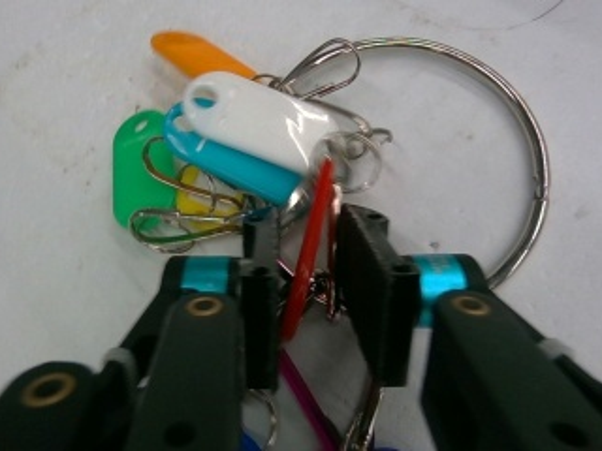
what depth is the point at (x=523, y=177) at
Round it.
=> 0.12m
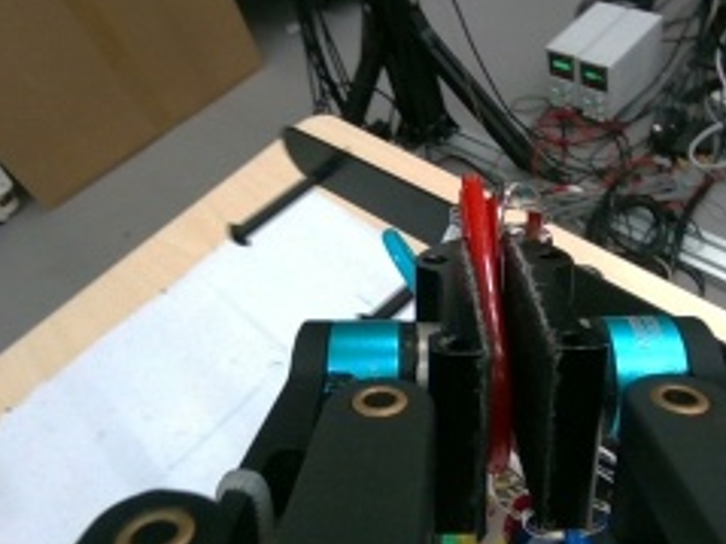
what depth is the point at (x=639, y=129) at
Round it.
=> 1.37m
